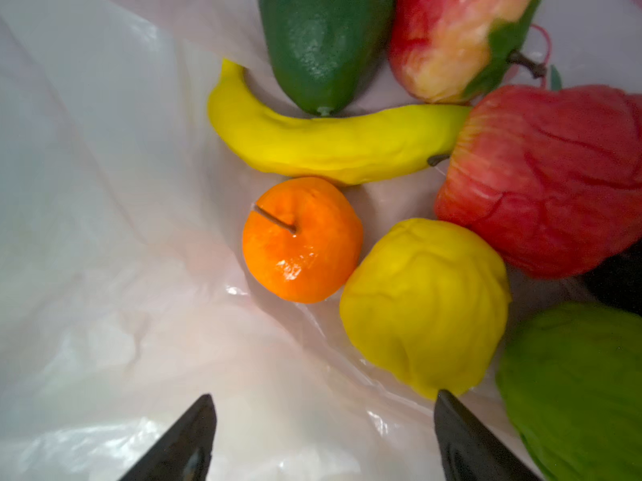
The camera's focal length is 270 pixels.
Measuring x from the photo's centre, increasing to the right, is the plastic bag located at 102,313's horizontal error negative or positive?

negative

Seen from in front of a backlit sign showing this photo, does the wrinkled red fruit located at 556,184 appear to the left or right of the yellow banana?

right

Which side of the wrinkled red fruit located at 556,184, left or right, should a spoon go if it must sit between the wrinkled red fruit located at 556,184 and the yellow banana in the picture?

left

